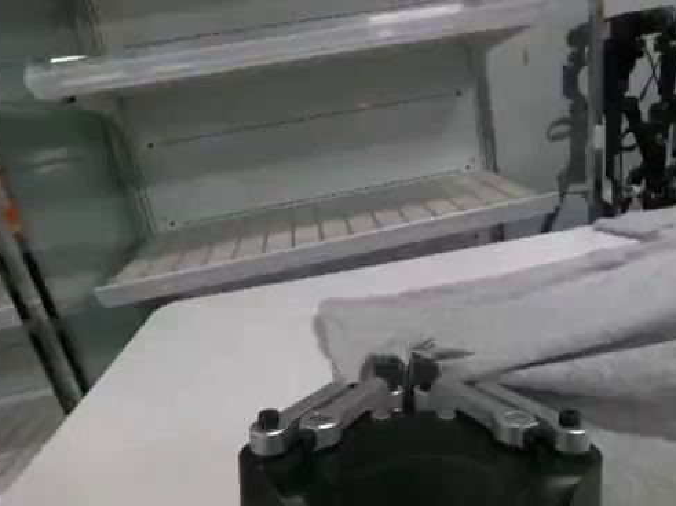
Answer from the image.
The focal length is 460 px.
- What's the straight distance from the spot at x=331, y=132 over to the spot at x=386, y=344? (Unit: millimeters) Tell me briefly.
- A string stretched from the spot at x=331, y=132 to the spot at x=386, y=344 would measure 905 millimeters.
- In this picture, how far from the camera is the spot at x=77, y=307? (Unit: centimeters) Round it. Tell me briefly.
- In this image, the depth of the spot at x=77, y=307 is roughly 83 centimeters.
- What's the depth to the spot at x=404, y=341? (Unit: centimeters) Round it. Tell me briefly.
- The spot at x=404, y=341 has a depth from the camera of 36 centimeters.
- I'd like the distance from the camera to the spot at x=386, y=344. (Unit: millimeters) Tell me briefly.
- From the lens, the spot at x=386, y=344 is about 360 millimeters away.
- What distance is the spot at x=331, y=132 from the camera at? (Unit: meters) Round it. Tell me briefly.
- Measured from the camera, the spot at x=331, y=132 is 1.18 meters away.
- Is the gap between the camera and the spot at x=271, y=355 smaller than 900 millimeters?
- yes
